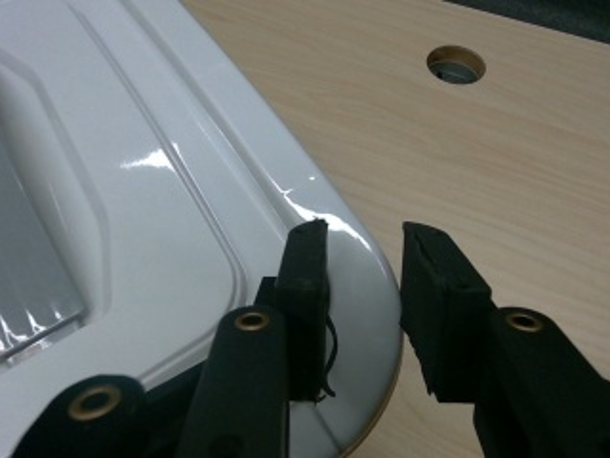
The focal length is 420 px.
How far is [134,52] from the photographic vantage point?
182mm

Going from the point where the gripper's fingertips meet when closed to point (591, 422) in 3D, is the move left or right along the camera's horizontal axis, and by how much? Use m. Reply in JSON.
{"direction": "right", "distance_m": 0.020}

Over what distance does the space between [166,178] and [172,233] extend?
0.024m

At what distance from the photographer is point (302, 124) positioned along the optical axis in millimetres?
313

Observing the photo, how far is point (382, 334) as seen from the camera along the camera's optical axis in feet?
0.323

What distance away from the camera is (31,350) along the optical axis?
0.397 ft

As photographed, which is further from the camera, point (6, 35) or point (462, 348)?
point (6, 35)

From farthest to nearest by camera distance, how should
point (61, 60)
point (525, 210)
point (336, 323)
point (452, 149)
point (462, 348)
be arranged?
point (452, 149)
point (525, 210)
point (61, 60)
point (336, 323)
point (462, 348)

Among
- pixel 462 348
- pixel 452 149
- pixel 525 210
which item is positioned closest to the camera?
pixel 462 348

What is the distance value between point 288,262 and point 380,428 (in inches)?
6.43

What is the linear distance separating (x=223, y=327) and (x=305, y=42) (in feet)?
1.120

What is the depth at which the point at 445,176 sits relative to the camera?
28.5cm

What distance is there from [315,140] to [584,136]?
0.203m

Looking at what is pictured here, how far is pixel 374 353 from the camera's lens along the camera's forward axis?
96mm

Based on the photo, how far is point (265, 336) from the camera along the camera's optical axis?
68mm

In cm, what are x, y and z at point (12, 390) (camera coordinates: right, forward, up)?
(-7.4, 10.8, -4.1)

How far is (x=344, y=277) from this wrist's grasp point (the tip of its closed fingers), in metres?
0.009

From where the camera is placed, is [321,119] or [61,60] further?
[321,119]

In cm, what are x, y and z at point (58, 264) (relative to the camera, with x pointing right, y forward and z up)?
(-8.1, 13.9, -1.2)

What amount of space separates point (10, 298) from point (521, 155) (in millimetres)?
305

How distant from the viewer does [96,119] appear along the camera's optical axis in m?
0.171

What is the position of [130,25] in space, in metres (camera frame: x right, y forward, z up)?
(-0.078, 0.189, 0.091)

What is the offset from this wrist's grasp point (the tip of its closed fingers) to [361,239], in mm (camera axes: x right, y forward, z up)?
(0, 1, 6)

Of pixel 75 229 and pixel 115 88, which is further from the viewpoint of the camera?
pixel 115 88

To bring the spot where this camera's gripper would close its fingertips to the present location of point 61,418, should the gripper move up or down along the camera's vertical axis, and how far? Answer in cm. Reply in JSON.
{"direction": "down", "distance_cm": 1.7}

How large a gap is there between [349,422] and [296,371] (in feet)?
0.072

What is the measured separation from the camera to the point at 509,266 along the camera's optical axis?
0.251 metres
